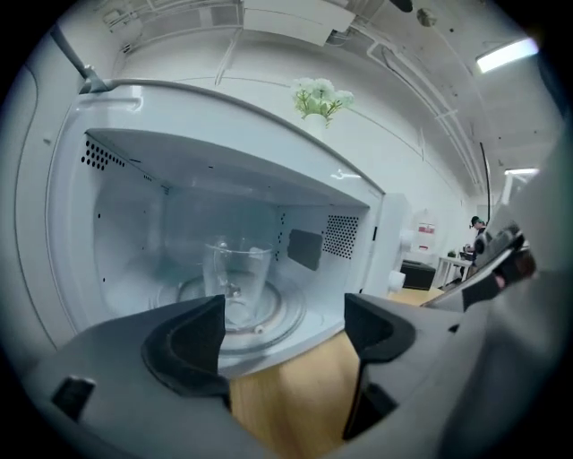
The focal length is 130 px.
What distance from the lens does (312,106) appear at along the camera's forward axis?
27.2cm

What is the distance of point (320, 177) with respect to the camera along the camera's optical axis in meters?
0.111

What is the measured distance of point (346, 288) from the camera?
0.631 ft

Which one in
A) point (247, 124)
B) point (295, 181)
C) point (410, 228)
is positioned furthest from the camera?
point (410, 228)

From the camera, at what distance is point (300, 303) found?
221mm

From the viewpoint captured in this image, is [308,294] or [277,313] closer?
[277,313]

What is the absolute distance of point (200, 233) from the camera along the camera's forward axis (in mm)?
287

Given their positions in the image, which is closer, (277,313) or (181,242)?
(277,313)

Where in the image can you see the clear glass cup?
[237,281]

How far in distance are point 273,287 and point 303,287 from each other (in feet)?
0.207

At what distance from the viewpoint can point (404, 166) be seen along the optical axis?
1.233 m

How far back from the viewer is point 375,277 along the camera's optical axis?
0.190 metres

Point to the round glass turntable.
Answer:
(285, 309)

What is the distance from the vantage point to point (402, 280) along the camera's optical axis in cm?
18.3

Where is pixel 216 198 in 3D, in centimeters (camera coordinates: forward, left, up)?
(29.2, 16.3, 7.2)

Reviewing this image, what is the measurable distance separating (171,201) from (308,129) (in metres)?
0.365

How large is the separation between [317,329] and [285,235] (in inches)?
9.18

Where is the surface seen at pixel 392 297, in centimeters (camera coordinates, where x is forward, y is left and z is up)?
(34.1, -34.3, -21.9)

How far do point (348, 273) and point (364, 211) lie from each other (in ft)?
0.321
